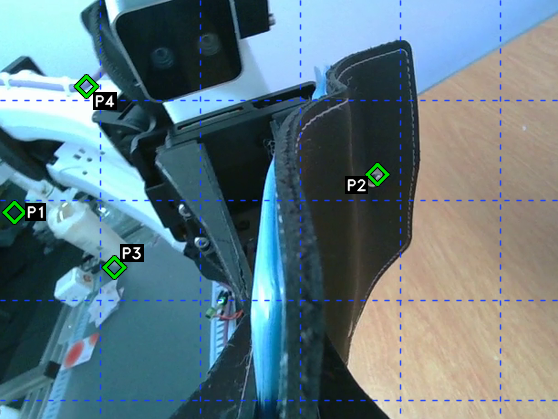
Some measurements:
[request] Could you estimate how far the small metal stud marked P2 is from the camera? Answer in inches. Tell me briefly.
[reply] Around 5.5 in.
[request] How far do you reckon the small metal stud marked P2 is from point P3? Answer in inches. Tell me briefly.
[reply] Looks like 33.0 in.
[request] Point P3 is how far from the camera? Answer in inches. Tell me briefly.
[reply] Roughly 33.3 in from the viewpoint.
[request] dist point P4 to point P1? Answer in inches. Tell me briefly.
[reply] Somewhere around 196.9 in.
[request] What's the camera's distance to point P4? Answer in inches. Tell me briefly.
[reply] That's 12.8 in.
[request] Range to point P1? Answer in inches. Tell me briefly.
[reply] It's about 169.0 in away.
